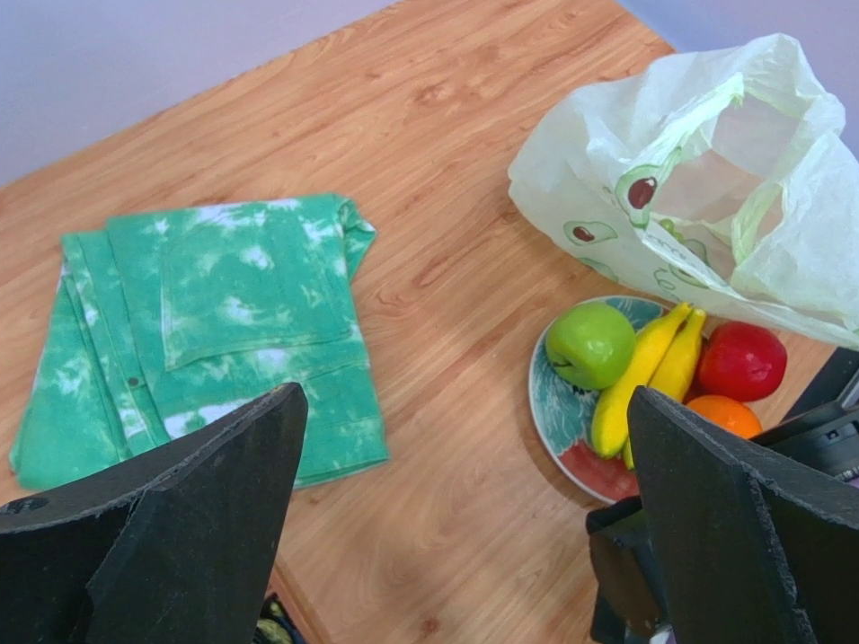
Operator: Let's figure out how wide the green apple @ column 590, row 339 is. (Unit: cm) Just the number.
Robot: 7.6
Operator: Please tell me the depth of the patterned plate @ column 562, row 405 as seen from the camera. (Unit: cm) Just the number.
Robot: 55.9
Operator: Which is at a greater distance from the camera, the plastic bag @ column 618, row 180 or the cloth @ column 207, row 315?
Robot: cloth
